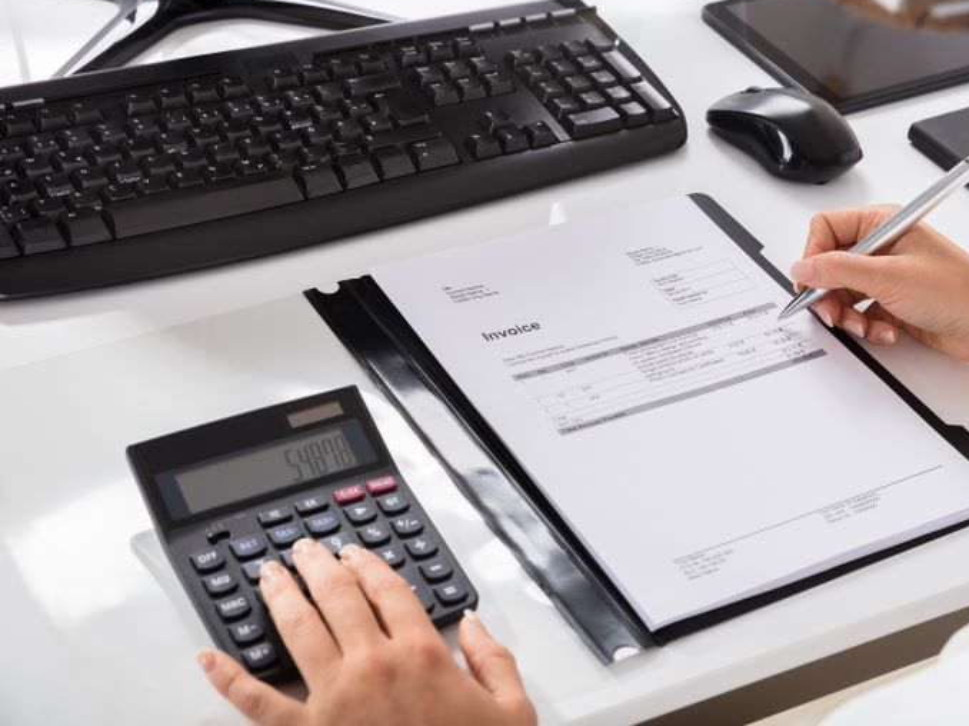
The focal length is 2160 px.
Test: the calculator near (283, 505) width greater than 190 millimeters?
no
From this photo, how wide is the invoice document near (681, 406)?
174 millimeters
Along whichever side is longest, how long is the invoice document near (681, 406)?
310 millimeters
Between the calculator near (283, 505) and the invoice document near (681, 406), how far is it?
211 millimeters
